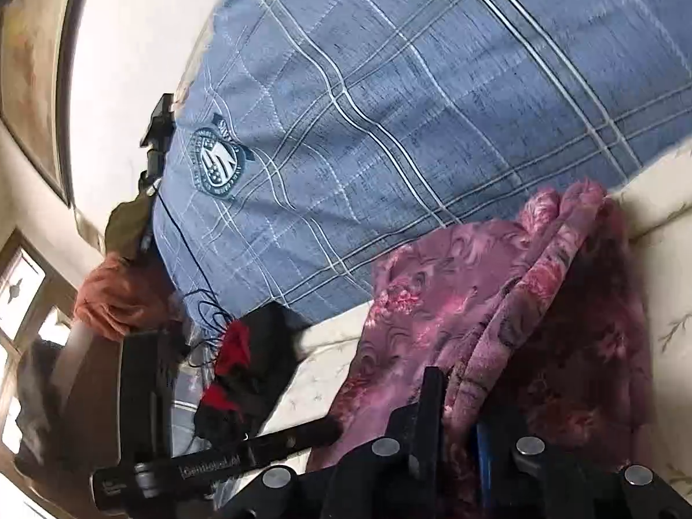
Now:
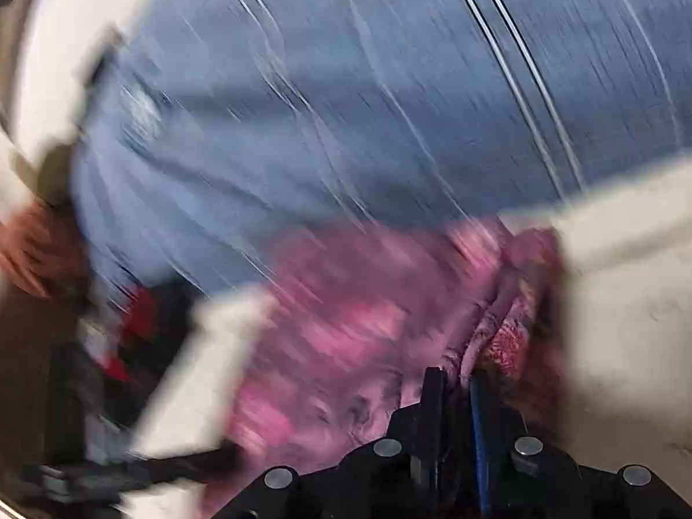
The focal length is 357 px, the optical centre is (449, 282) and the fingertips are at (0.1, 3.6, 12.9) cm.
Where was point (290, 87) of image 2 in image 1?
[359, 113]
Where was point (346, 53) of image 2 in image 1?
[401, 75]
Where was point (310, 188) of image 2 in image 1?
[395, 202]
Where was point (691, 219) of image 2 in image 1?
out of view
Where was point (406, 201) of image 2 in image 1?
[485, 199]
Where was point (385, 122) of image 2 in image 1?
[453, 131]
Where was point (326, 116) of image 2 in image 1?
[397, 134]
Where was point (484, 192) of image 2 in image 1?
[552, 180]
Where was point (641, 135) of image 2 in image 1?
[671, 103]
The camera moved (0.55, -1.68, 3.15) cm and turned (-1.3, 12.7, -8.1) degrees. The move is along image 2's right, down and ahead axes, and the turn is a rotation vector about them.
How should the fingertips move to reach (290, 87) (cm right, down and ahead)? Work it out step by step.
Same point in image 1: (359, 113)
Lens distortion: too large to triangulate
Depth by eye ≈ 23.3 cm
Right of the camera ≈ -12.6 cm
Down from the camera ≈ -15.5 cm
Offset = (right, down, depth) - fingertips = (-12.6, -15.5, 23.3) - (0.1, 3.6, 12.9) = (-12.7, -19.1, 10.4) cm
Between the fingers? no
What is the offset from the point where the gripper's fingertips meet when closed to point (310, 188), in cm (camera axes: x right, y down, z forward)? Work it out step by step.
Same point in image 1: (395, 202)
Lens distortion: too large to triangulate
Depth by eye ≈ 27.9 cm
Right of the camera ≈ -11.8 cm
Down from the camera ≈ -7.9 cm
Offset = (right, down, depth) - fingertips = (-11.8, -7.9, 27.9) - (0.1, 3.6, 12.9) = (-11.9, -11.5, 15.0) cm
Between the fingers? no
